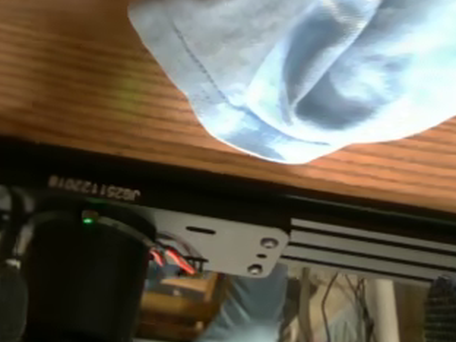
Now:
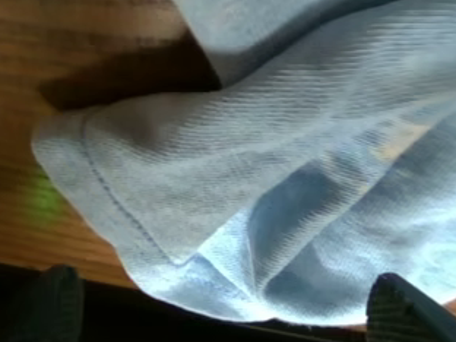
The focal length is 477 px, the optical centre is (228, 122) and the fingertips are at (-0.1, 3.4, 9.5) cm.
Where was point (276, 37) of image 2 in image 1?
out of view
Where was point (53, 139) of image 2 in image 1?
[143, 5]
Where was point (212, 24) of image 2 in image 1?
out of view
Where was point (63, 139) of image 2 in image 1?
[150, 3]
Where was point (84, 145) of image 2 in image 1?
[164, 4]
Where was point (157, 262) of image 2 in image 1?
[218, 102]
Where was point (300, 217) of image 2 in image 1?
[317, 50]
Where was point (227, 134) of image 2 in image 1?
out of view
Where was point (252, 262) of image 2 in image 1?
[285, 89]
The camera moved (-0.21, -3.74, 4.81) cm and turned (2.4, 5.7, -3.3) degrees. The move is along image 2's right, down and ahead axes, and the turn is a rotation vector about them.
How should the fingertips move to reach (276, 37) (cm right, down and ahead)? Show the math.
Same point in image 1: out of view, so can't triangulate
Depth: about 8.2 cm
Right of the camera = (x - centre x) * depth / focal length = (276 - 228) * 8.2 / 477 = 0.8 cm
Down from the camera = (y - centre y) * depth / focal length = (37 - 122) * 8.2 / 477 = -1.5 cm
From the fingertips = (right, down, depth) - fingertips = (0.8, -1.5, 8.2) - (-0.1, 3.4, 9.5) = (0.9, -4.9, -1.3) cm
Would closing now pinch that exact spot? no
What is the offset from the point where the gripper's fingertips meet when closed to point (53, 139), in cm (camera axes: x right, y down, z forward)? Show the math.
Same point in image 1: (143, 5)
Lens distortion: small
Corrected for the turn = (143, 5) rotated by (-2.4, -5.7, 3.3) degrees = (101, 18)
Disparity in y = 18 - 139 = -121 px
Pixels from centre = 18 - 122 = -104 px
Depth = (focal length * move down - pixels from centre * move ahead) / disparity = (477 * (-3.74) - (-104) * 4.81) / (-121) = (-1783.98 - (-500.24)) / (-121) = -1283.74 / (-121) = 10.6 cm
Right of the camera = (x - centre x) * depth / focal length = (53 - 228) * 10.6 / 477 = -3.9 cm
Down from the camera = (y - centre y) * depth / focal length = (139 - 122) * 10.6 / 477 = 0.4 cm
From the fingertips = (right, down, depth) - fingertips = (-3.9, 0.4, 10.6) - (-0.1, 3.4, 9.5) = (-3.8, -3.0, 1.1) cm
Would closing now pinch that exact spot? no
